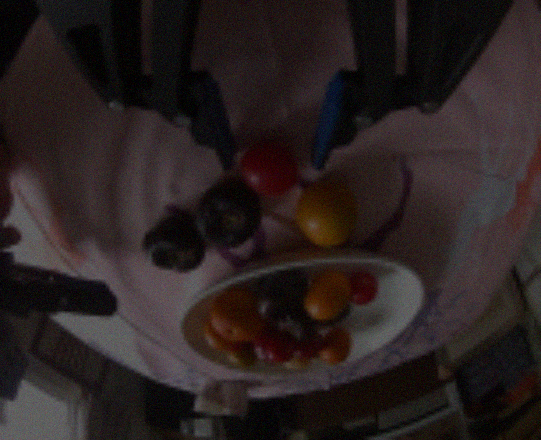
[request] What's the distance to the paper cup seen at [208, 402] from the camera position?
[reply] 39.8 centimetres
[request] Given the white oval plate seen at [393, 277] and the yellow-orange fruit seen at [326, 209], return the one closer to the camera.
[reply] the yellow-orange fruit
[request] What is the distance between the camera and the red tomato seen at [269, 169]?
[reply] 10.9 centimetres
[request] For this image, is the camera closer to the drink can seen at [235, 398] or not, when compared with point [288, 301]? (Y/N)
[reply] N
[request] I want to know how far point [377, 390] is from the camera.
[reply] 82.3 centimetres
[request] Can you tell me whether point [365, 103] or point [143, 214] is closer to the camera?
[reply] point [365, 103]
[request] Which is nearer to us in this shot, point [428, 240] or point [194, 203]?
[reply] point [194, 203]
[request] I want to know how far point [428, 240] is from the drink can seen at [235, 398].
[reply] 51.0 centimetres
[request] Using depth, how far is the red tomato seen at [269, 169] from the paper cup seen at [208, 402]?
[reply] 55.8 centimetres
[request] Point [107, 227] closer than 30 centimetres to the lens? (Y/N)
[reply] Y
